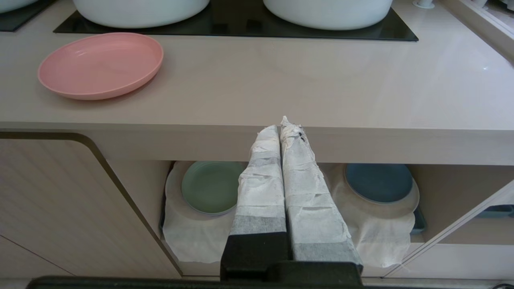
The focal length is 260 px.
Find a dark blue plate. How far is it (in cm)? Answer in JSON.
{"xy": [379, 183], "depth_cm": 82.8}
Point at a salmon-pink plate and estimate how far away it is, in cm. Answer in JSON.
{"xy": [100, 65], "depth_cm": 47.2}
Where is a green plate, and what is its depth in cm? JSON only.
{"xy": [211, 186], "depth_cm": 81.1}
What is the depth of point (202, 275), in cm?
103.2
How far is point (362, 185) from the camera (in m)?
0.821
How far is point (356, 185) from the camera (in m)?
0.816
